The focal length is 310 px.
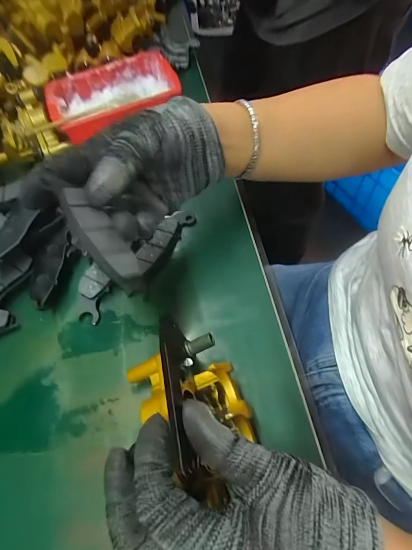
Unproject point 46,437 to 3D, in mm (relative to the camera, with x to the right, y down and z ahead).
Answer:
(-124, 127, 245)

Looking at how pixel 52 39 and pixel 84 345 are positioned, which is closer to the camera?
pixel 84 345

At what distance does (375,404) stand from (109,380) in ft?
0.744

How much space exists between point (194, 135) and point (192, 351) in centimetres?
16.1

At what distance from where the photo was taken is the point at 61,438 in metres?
0.242

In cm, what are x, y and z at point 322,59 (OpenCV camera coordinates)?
(16.8, -30.8, 46.2)

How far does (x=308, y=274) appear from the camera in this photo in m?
0.496

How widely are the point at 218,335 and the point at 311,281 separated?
0.857ft

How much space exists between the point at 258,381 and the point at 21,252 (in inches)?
10.06

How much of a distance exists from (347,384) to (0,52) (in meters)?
0.535

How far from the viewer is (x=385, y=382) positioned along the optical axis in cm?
23.2

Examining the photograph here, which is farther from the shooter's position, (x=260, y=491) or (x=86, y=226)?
(x=86, y=226)

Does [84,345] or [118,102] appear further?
[118,102]

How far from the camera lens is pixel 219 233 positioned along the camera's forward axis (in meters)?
0.366

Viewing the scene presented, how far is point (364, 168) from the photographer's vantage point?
0.334 metres

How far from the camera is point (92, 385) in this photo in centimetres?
26.3

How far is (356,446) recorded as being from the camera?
269 mm

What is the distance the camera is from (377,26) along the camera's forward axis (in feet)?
1.422

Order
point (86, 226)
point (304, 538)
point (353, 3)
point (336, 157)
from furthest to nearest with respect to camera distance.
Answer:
point (353, 3)
point (336, 157)
point (86, 226)
point (304, 538)

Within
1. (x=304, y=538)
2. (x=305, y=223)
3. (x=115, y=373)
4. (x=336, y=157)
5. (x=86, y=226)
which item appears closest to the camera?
(x=304, y=538)

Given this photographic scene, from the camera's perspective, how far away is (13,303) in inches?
12.23

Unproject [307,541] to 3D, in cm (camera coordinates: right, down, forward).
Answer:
(4.6, 12.1, 13.4)
